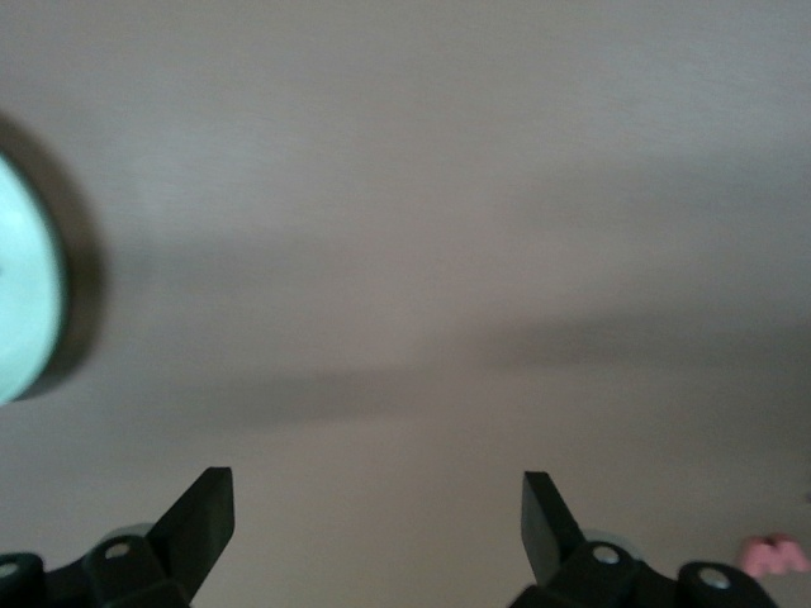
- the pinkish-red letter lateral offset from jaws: right by 245 millimetres
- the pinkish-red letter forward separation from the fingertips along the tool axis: 140 millimetres
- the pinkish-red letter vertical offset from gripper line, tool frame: down by 106 millimetres
